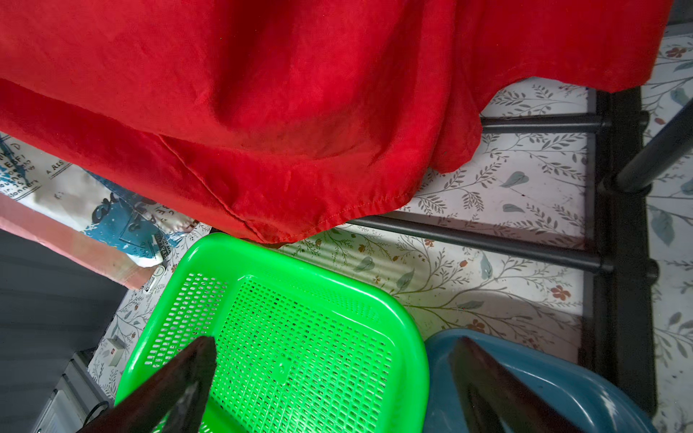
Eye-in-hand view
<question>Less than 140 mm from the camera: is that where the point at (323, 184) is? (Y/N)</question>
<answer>N</answer>
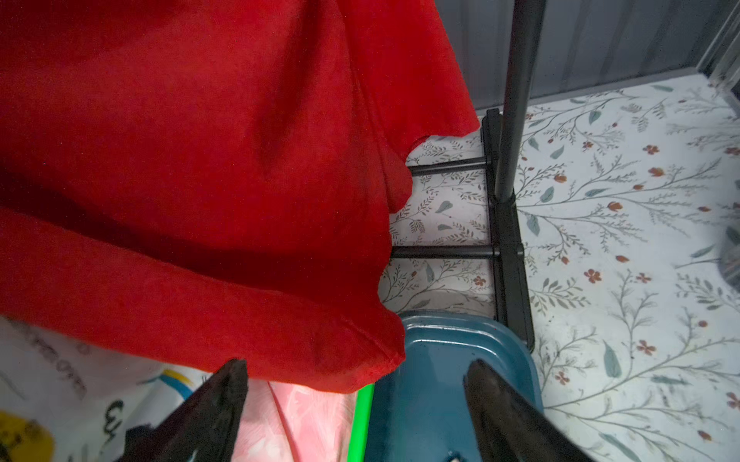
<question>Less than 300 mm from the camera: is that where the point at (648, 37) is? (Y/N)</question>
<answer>N</answer>
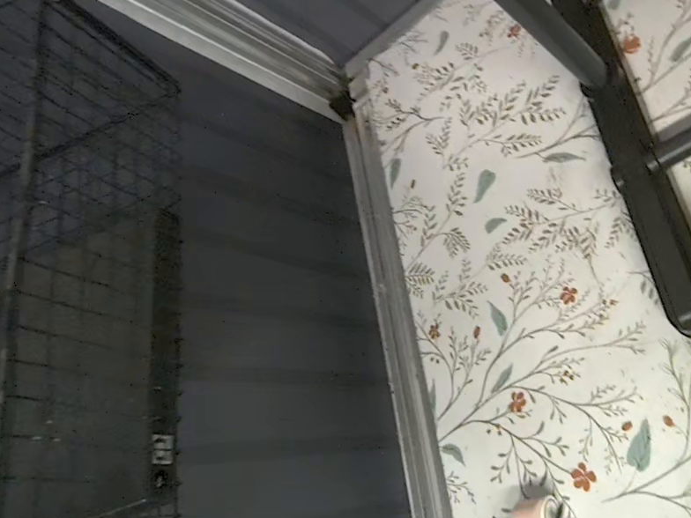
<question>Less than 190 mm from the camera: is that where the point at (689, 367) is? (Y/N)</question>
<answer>N</answer>
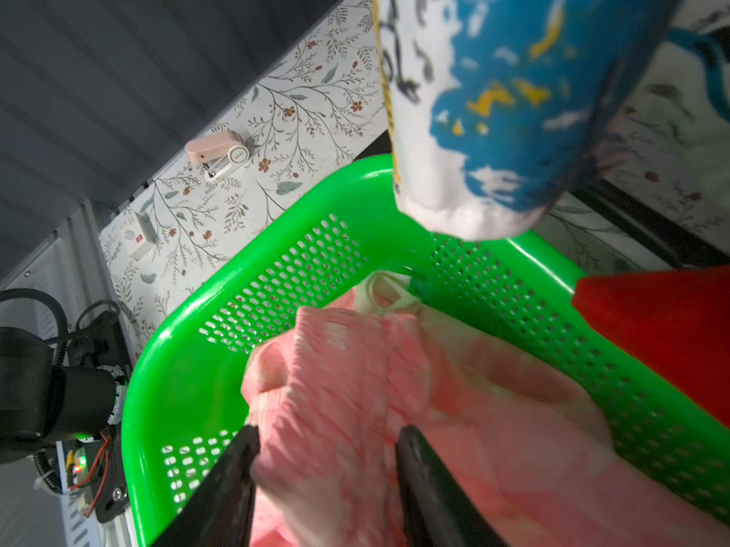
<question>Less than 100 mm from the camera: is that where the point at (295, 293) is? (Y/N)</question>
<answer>N</answer>
